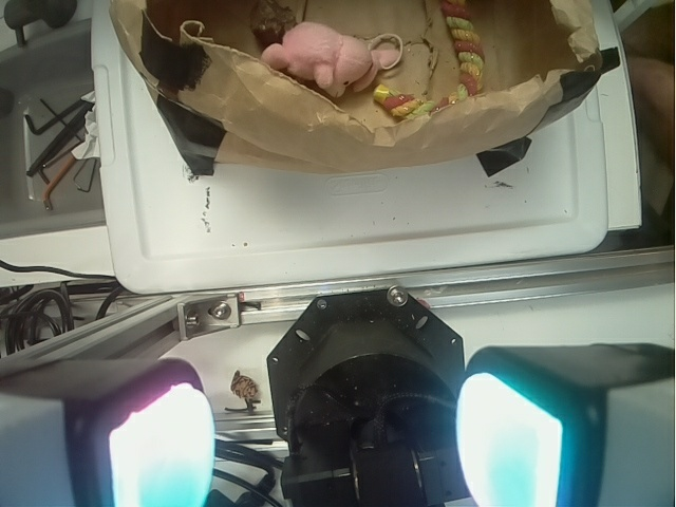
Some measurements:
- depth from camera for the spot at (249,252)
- 29.8 centimeters
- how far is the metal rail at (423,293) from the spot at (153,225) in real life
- 23.8 centimeters
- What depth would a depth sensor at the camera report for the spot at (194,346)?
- 33.0 centimeters
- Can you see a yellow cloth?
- no
